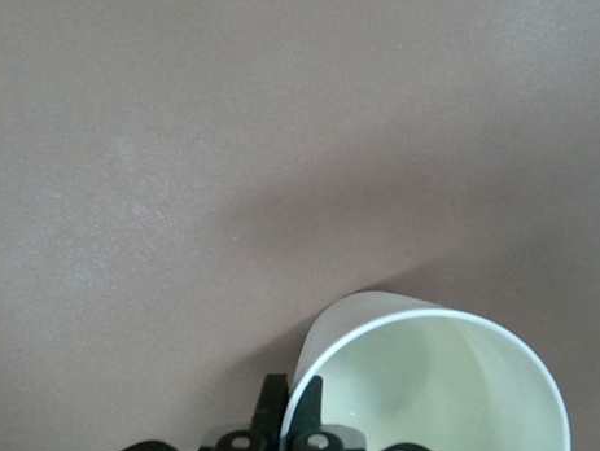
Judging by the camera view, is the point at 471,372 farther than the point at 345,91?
No

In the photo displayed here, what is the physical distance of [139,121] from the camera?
0.669ft

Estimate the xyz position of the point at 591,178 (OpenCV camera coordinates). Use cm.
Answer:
(12.4, -2.0, 20.7)

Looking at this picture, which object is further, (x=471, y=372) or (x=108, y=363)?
(x=108, y=363)

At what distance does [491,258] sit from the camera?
0.208m

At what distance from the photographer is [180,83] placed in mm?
204

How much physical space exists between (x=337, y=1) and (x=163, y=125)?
0.282ft

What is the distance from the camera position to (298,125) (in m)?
0.205

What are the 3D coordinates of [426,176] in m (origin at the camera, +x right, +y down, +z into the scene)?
(0.053, -0.020, 0.206)

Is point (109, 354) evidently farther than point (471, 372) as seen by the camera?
Yes

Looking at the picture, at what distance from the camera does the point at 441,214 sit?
0.678 feet

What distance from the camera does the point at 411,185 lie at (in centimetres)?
20.6

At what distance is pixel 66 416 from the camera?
0.207 metres

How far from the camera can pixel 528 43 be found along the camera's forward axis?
8.07 inches

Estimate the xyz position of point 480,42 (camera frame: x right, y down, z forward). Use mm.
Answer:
(75, -76, 205)

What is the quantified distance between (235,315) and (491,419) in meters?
0.104

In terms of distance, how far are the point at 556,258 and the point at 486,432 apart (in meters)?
0.084

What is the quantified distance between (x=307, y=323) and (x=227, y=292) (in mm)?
35

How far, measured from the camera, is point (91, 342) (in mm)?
206

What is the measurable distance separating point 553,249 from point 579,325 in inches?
1.39

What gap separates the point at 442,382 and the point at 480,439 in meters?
0.030
